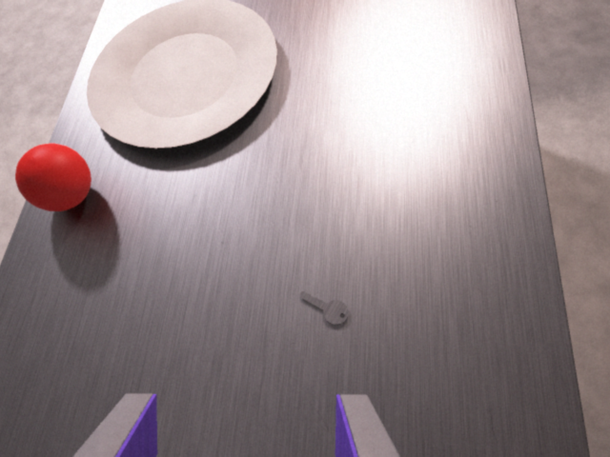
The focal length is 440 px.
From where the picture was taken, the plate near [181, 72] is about 50.8 centimeters away.
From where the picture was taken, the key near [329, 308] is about 37.1 centimeters away.
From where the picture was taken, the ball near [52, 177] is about 39.6 centimeters away.
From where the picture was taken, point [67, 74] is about 153.0 centimeters away.
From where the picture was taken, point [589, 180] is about 113.6 centimeters away.
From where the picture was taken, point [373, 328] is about 36.3 centimeters away.
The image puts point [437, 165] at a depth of 42.2 centimeters.
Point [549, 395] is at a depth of 32.9 centimeters.
